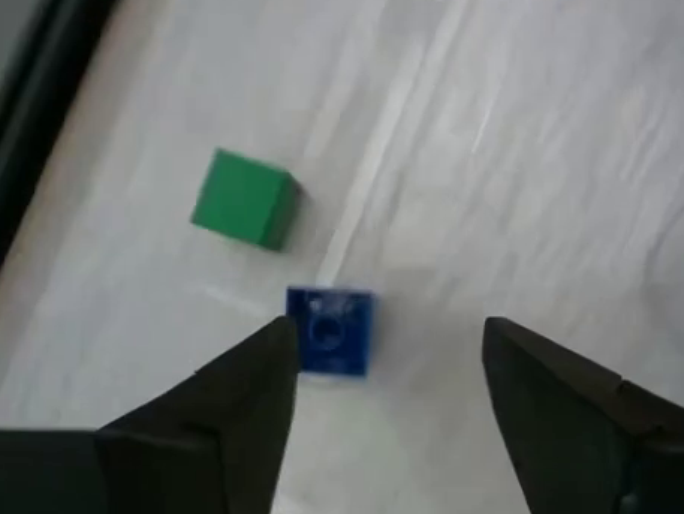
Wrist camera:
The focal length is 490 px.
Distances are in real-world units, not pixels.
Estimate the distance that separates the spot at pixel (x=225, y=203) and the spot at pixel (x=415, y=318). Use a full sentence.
Measured in 3D, the distance from the spot at pixel (x=225, y=203) to the spot at pixel (x=415, y=318) is 89 millimeters.
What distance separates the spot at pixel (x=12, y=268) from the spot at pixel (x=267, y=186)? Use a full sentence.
Measured point to point, the spot at pixel (x=12, y=268) and the spot at pixel (x=267, y=186) are 140 millimeters apart.
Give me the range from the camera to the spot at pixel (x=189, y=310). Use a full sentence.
The estimated depth of the spot at pixel (x=189, y=310) from the camera is 215 millimeters.
